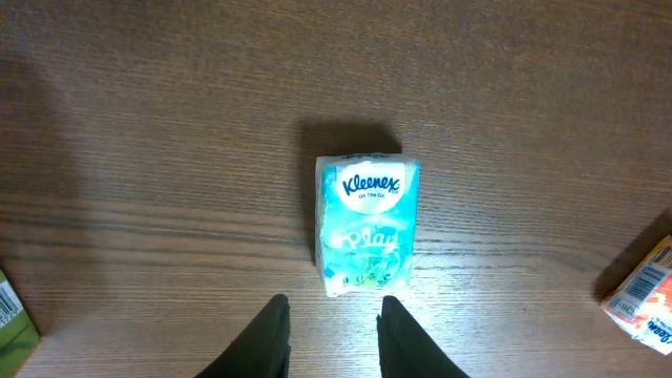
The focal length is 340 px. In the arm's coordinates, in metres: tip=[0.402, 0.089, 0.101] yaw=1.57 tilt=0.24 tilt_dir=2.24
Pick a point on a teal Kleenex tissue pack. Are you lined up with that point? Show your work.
Teal Kleenex tissue pack: at (366, 223)
Going straight down, the gripper lands at: (298, 195)
Error right in the picture ~ 0.033 m
Error up in the picture ~ -0.007 m
Picture right, in the arm's axes = (cos(yaw), sin(yaw)) = (cos(1.57), sin(1.57)) = (0.001, 1.000)
Picture up, in the arm's axes = (-sin(yaw), cos(yaw)) = (-1.000, 0.001)
Move = error right * picture right + error up * picture up = 0.033 * (0.001, 1.000) + (-0.007) * (-1.000, 0.001) = (0.007, 0.033) m
New position = tip + move = (0.402, 0.089) + (0.007, 0.033) = (0.409, 0.122) m
Length of the move = sqrt(0.007**2 + 0.033**2) = 0.034 m
Lined up (within 0.02 m)? 0.034 >= 0.02, so no
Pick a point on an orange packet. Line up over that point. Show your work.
Orange packet: at (643, 294)
Going straight down, the gripper lands at: (298, 195)
Error right in the picture ~ 0.245 m
Error up in the picture ~ -0.082 m
Picture right, in the arm's axes = (cos(yaw), sin(yaw)) = (cos(1.57), sin(1.57)) = (0.001, 1.000)
Picture up, in the arm's axes = (-sin(yaw), cos(yaw)) = (-1.000, 0.001)
Move = error right * picture right + error up * picture up = 0.245 * (0.001, 1.000) + (-0.082) * (-1.000, 0.001) = (0.082, 0.245) m
New position = tip + move = (0.402, 0.089) + (0.082, 0.245) = (0.484, 0.334) m
Length of the move = sqrt(0.082**2 + 0.245**2) = 0.258 m
Lined up to begin with (within 0.02 m)? 0.258 >= 0.02, so no
